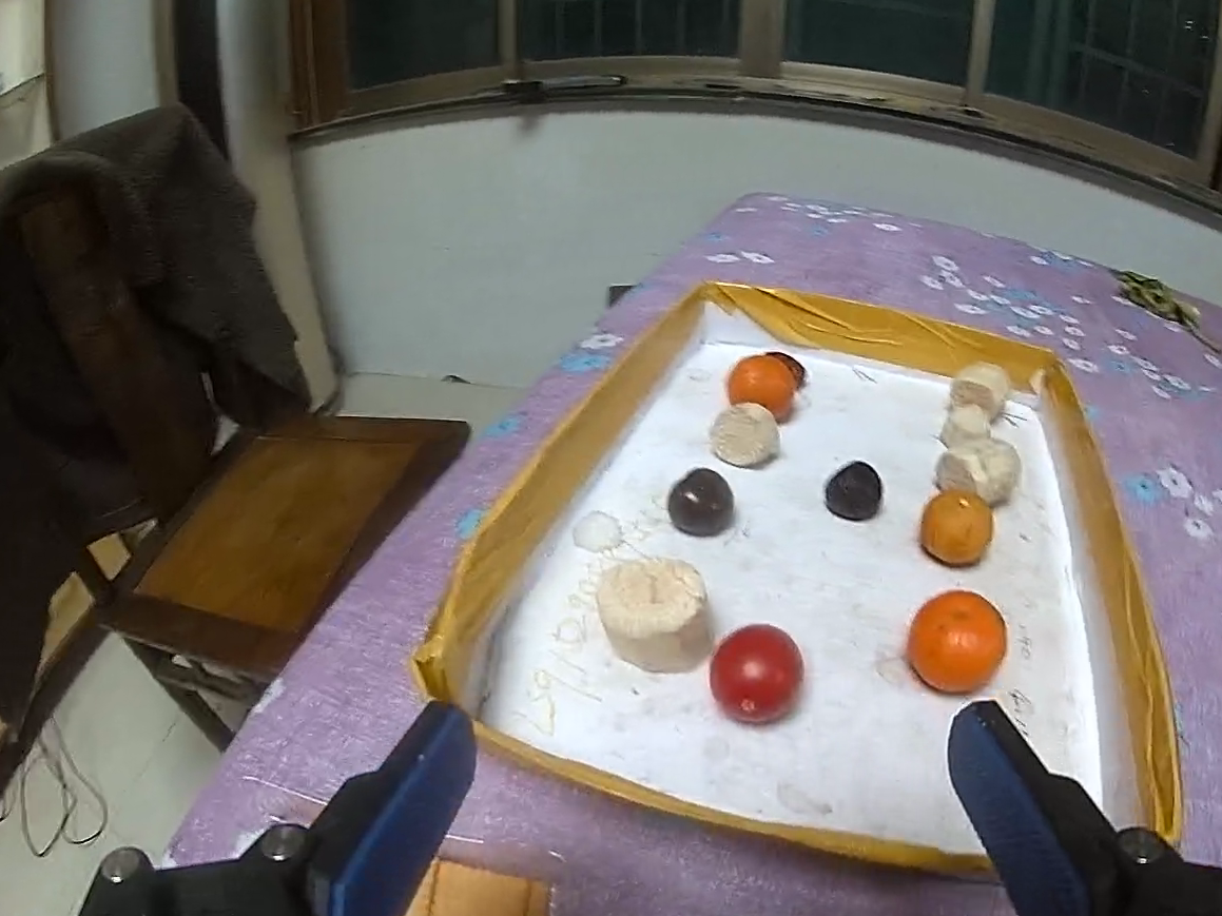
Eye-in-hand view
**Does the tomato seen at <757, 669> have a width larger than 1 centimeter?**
Yes.

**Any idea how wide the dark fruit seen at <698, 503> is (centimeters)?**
2.6 centimeters.

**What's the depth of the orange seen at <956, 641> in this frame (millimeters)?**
193 millimeters.

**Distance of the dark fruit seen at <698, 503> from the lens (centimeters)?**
25.4 centimeters.

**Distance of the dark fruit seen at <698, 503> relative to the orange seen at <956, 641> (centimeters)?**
11.3 centimeters.

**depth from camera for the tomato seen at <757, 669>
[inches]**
7.3 inches.

